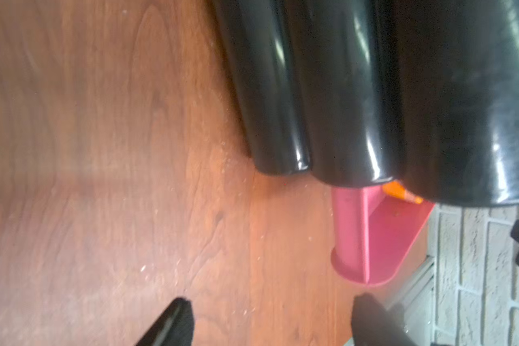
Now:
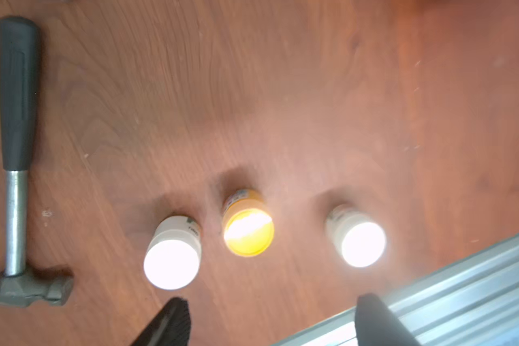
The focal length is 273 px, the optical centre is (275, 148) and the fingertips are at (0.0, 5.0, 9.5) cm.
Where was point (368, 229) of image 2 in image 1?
out of view
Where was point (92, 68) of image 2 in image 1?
out of view
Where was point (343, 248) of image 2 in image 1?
out of view
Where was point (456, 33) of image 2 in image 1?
[288, 216]
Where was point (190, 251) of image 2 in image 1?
out of view
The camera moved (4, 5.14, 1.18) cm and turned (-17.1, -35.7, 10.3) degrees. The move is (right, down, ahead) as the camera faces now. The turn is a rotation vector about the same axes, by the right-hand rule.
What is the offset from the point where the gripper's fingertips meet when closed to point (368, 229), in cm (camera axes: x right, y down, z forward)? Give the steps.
In image 1: out of view, so can't triangulate
Depth by eye ≈ 19.9 cm
Right of the camera ≈ 6.8 cm
Down from the camera ≈ 5.5 cm
Offset = (right, down, depth) − fingertips = (6.8, 5.5, 19.9) − (0.0, 5.0, 9.5) = (6.8, 0.5, 10.4) cm
Between the fingers? no
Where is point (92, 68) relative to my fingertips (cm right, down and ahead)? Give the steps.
In image 1: out of view, so can't triangulate
Depth by eye ≈ 16.9 cm
Right of the camera ≈ -11.4 cm
Down from the camera ≈ -4.7 cm
Offset = (right, down, depth) − fingertips = (-11.4, -4.7, 16.9) − (0.0, 5.0, 9.5) = (-11.4, -9.7, 7.4) cm
Between the fingers? no
